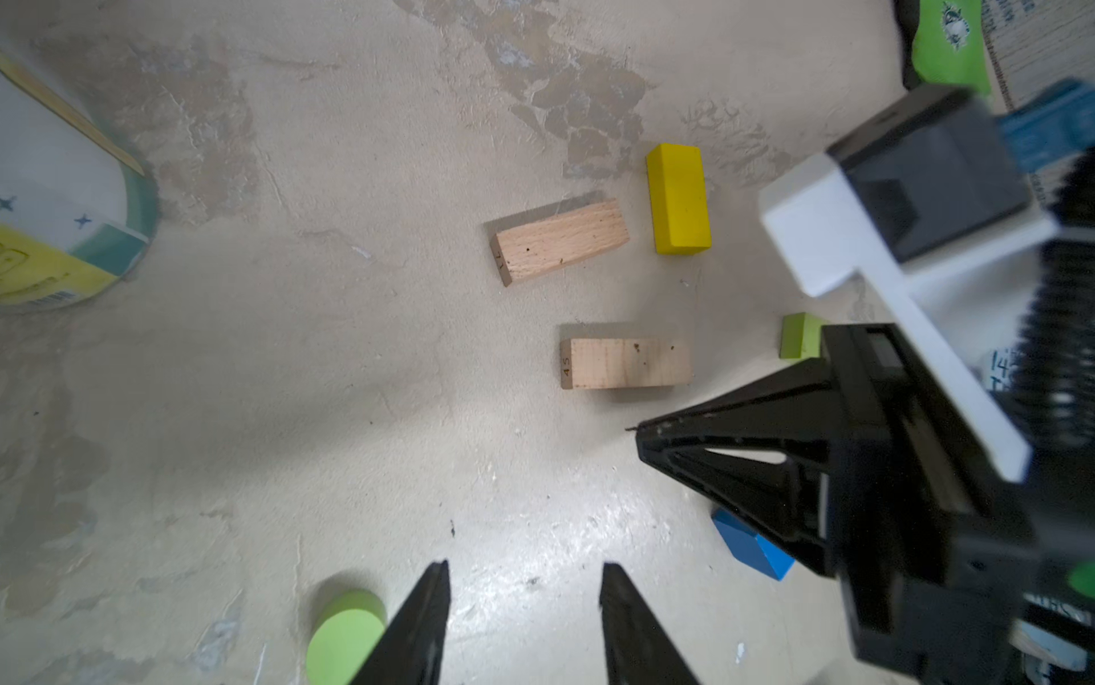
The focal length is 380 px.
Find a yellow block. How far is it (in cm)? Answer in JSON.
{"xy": [674, 165], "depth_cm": 23.2}
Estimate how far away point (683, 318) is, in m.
0.240
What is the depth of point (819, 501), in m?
0.133
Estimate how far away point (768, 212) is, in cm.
10.9
